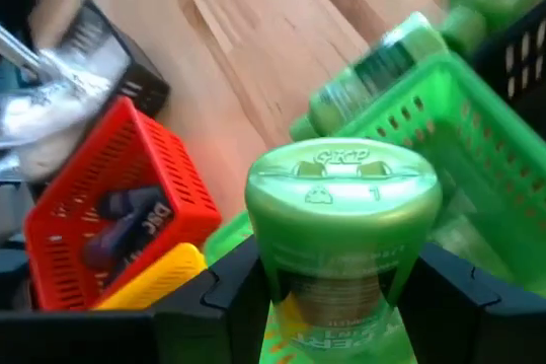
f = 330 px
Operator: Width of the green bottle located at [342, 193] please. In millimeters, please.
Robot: 38mm
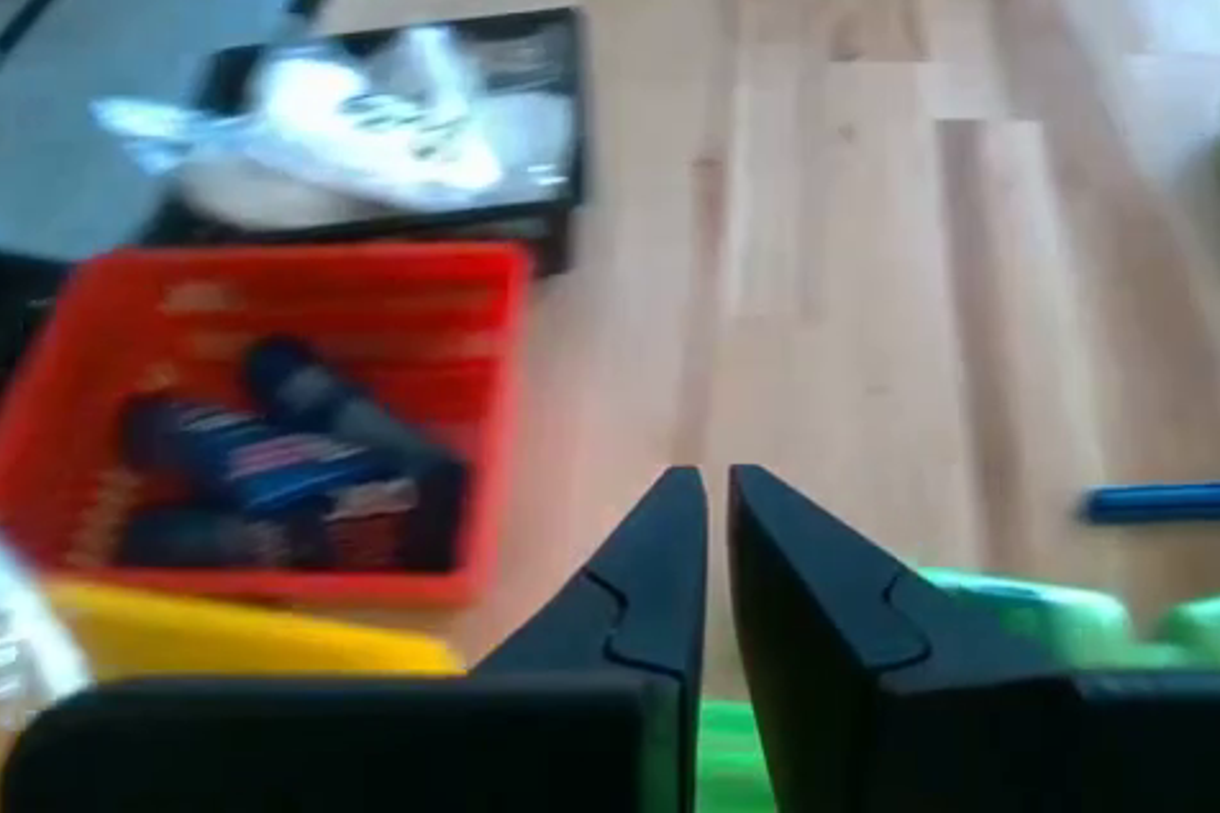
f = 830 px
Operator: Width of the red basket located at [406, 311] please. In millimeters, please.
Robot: 153mm
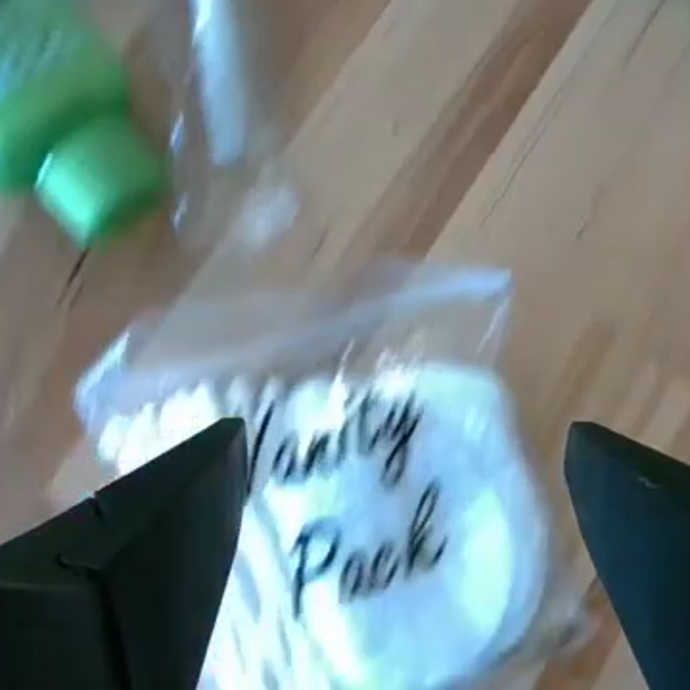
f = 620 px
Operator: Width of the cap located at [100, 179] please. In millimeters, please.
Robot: 24mm
